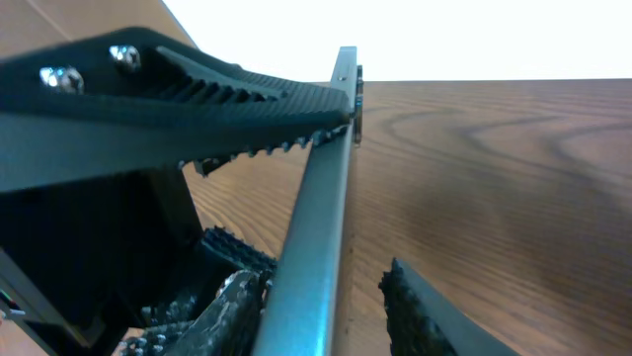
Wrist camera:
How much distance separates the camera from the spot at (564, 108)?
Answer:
I'd say 34.7 cm.
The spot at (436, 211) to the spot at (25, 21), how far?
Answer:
Straight line: 87.7 cm.
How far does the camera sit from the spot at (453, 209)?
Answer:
That's 33.0 cm.
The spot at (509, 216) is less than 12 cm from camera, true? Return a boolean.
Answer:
false
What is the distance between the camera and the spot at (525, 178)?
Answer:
Looks like 31.6 cm.
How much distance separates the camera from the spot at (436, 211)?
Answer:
Close to 33.8 cm.
